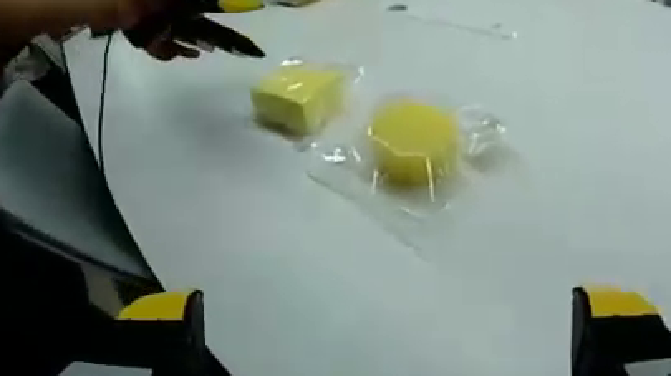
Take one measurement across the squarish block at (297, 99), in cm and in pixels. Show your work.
Actual span: about 11.2 cm
Endpoints: (250, 92), (344, 106)
Span in pixels = sqrt((344 - 250)^2 + (106 - 92)^2) = 95 px
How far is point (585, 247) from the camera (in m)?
0.237
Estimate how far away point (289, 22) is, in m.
0.695
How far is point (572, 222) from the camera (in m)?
0.258
